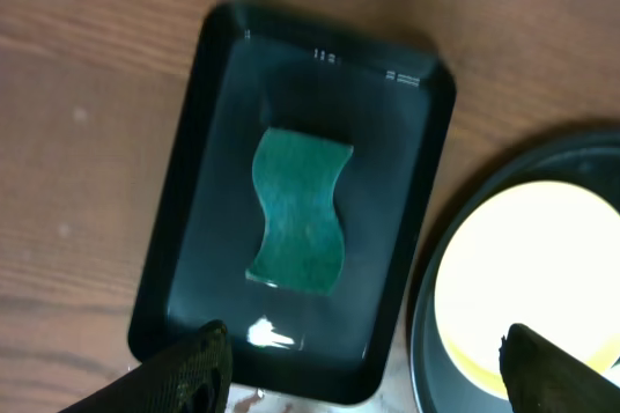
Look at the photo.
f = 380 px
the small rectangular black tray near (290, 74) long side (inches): 11.1
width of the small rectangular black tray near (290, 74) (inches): 7.7
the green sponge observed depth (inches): 10.9
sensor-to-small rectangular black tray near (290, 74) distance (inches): 12.0
